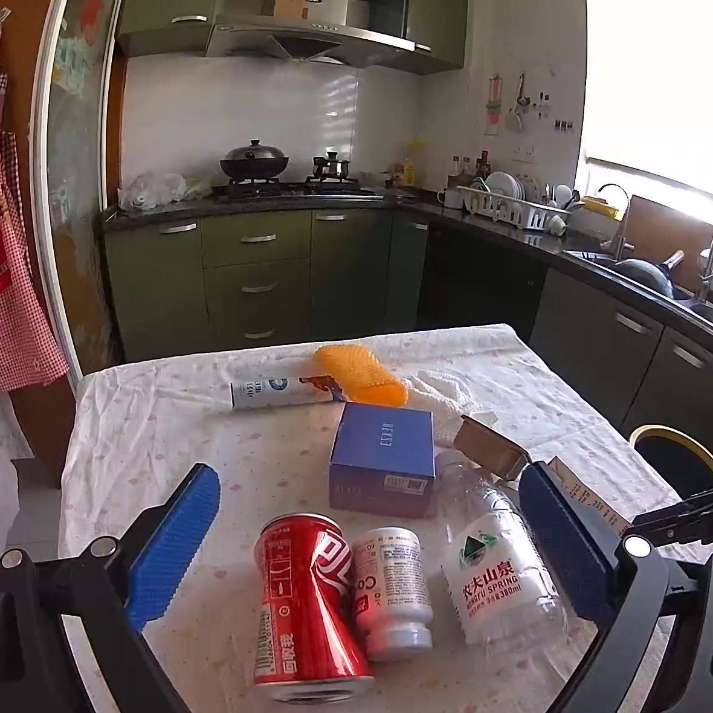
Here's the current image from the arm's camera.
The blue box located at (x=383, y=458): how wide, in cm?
about 7.6 cm
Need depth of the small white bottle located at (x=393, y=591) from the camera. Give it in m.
about 0.183 m
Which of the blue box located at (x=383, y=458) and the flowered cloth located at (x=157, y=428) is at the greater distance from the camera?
the flowered cloth
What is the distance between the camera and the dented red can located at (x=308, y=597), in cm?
about 15.8 cm
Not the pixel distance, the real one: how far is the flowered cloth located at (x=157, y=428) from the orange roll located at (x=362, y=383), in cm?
about 21.5 cm
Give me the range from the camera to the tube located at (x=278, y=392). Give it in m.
about 0.373 m
